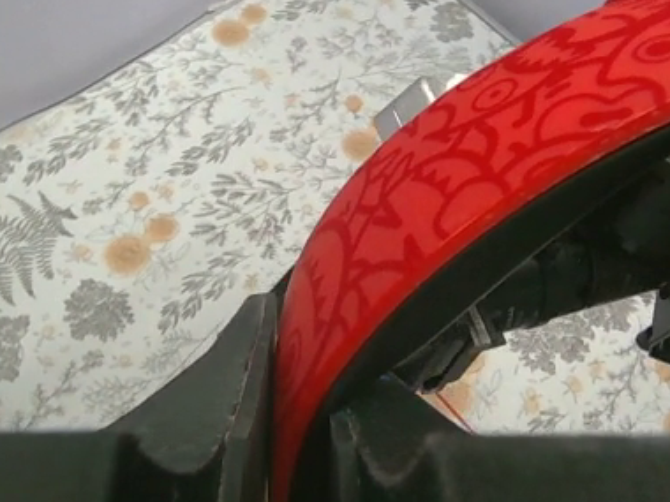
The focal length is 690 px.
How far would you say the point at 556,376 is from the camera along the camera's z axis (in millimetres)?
644

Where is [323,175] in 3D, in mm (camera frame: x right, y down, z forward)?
(-12, -77, 702)

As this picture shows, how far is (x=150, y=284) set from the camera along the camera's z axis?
2.045 feet

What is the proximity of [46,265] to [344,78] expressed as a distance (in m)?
0.37

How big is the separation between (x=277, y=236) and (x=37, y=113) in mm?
281

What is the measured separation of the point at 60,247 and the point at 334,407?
594mm

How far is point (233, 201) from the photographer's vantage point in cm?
67.3

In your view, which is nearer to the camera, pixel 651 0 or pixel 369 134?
pixel 651 0

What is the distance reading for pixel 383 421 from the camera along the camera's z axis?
0.08 meters

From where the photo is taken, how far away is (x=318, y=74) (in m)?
0.76

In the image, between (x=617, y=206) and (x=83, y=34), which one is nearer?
(x=617, y=206)

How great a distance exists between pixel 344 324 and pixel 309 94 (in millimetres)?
681

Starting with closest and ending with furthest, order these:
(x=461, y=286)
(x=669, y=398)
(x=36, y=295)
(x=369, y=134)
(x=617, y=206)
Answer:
(x=461, y=286) < (x=617, y=206) < (x=36, y=295) < (x=669, y=398) < (x=369, y=134)

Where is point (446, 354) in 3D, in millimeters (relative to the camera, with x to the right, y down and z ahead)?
(42, 39, 267)

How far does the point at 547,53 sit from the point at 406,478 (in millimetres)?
64

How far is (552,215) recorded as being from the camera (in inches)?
3.25

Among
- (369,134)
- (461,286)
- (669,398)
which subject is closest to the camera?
(461,286)

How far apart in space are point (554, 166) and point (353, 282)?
0.093 ft

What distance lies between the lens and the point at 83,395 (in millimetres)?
572

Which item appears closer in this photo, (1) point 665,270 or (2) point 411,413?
(2) point 411,413

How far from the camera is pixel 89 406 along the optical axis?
569 millimetres

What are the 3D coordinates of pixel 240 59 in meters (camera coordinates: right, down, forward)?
(-0.104, -0.212, 0.752)

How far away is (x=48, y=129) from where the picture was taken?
68.0cm
